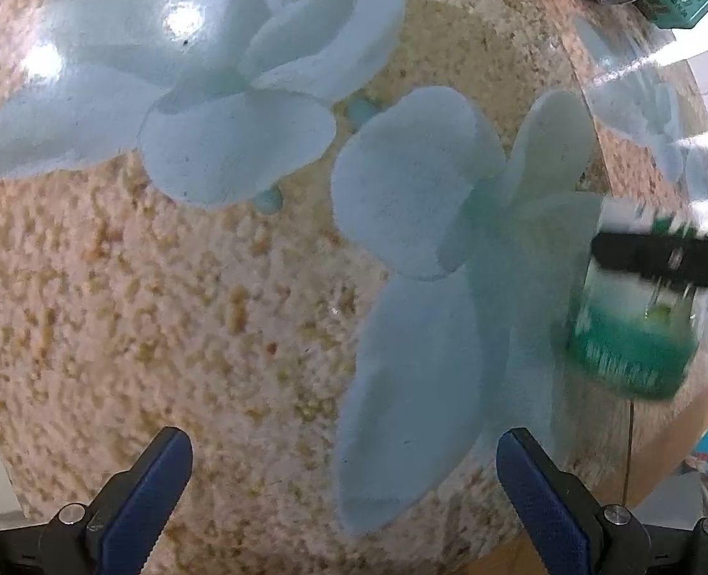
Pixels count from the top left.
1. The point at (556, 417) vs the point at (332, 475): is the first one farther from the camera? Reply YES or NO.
YES
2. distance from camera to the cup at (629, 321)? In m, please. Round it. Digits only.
0.12
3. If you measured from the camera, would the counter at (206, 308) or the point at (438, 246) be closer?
counter at (206, 308)
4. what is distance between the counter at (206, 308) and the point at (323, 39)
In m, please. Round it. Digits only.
0.12
